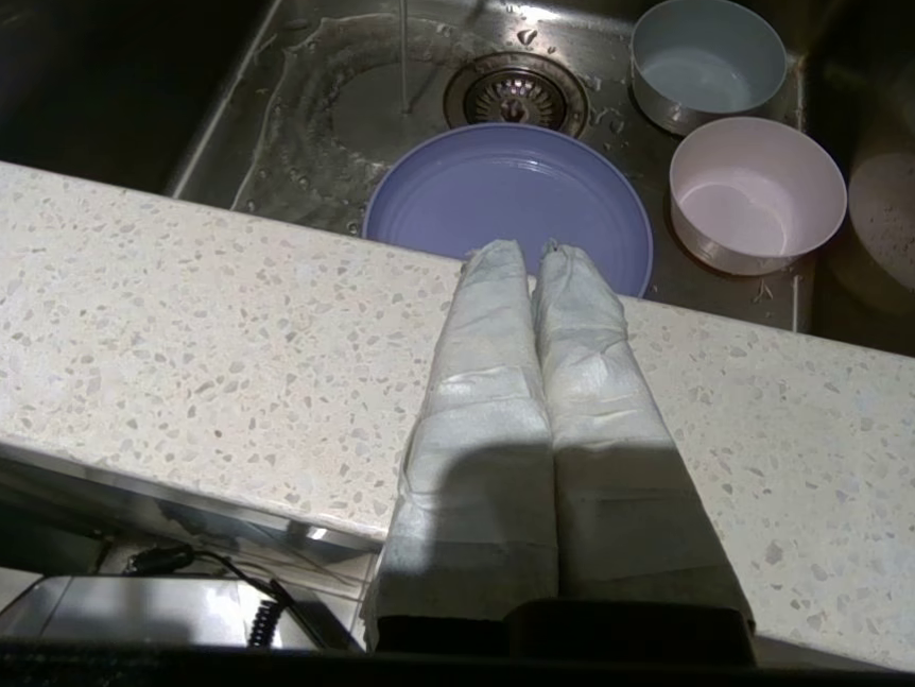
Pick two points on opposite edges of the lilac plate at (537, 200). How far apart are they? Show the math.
Physical span ≈ 19.1 cm
Endpoints: (389, 169), (650, 225)
Span in pixels = √((650 - 389)² + (225 - 169)²) = 267 px
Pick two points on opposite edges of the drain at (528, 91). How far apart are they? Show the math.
Physical span ≈ 11.4 cm
Endpoints: (447, 86), (585, 96)
Span in pixels = √((585 - 447)² + (96 - 86)²) = 138 px
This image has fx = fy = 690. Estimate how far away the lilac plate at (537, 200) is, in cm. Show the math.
Distance from the camera = focal length · physical span / span in pixels = 690 · 19.1 / 267 = 49.4 cm
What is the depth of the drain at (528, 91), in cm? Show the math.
Distance from the camera = focal length · physical span / span in pixels = 690 · 11.4 / 138 = 57.0 cm
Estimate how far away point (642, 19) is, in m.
0.539
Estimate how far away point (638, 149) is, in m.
0.543
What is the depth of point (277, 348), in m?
0.225
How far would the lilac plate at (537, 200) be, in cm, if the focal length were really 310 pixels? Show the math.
Distance from the camera = focal length · physical span / span in pixels = 310 · 19.1 / 267 = 22.2 cm
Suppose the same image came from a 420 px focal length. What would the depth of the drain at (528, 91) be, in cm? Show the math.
Distance from the camera = focal length · physical span / span in pixels = 420 · 11.4 / 138 = 34.7 cm
